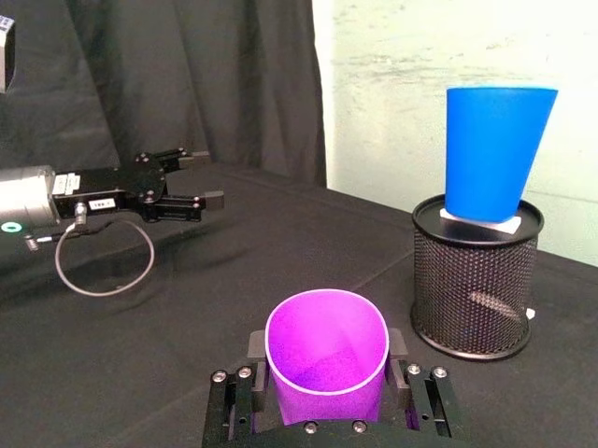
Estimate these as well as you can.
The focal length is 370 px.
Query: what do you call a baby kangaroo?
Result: a joey
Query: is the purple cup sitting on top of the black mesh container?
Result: no, the gripper is holding it
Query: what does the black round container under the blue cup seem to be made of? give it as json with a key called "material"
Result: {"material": "metal mesh"}
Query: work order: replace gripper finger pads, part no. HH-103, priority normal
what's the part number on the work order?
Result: HH-103
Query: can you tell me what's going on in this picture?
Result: a gripper is holding a purple cup over a black-covered surface, with a blue cup on top of a black mesh container to the right and another robot arm with a gripper on the left.
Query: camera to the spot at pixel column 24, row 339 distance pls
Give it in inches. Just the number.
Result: 13.2
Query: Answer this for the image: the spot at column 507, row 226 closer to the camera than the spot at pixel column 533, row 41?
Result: yes
